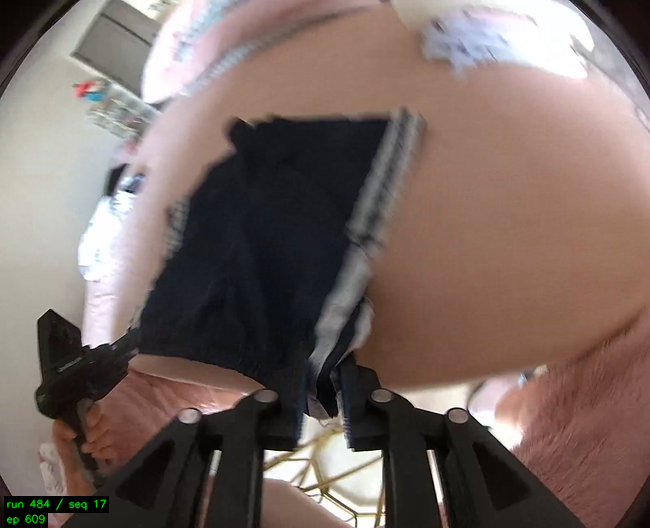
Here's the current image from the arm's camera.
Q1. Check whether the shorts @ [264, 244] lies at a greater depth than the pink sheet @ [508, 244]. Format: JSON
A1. {"answer": true}

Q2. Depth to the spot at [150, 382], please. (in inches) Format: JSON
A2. {"answer_in": 7.5}

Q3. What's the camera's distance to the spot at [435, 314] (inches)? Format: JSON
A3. {"answer_in": 4.9}

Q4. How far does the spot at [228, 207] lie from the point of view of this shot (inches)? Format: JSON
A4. {"answer_in": 8.3}

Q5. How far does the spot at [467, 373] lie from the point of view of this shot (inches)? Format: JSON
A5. {"answer_in": 4.3}

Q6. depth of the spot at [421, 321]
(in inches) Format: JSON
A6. {"answer_in": 5.0}

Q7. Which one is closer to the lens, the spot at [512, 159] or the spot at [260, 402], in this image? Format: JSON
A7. {"answer": "spot at [260, 402]"}

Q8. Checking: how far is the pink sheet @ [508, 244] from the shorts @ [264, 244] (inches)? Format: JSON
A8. {"answer_in": 6.2}

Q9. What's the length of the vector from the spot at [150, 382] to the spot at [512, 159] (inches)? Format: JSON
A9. {"answer_in": 14.0}

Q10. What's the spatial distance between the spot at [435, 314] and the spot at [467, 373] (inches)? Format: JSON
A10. {"answer_in": 1.4}

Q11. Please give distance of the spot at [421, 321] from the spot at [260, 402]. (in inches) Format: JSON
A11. {"answer_in": 3.6}

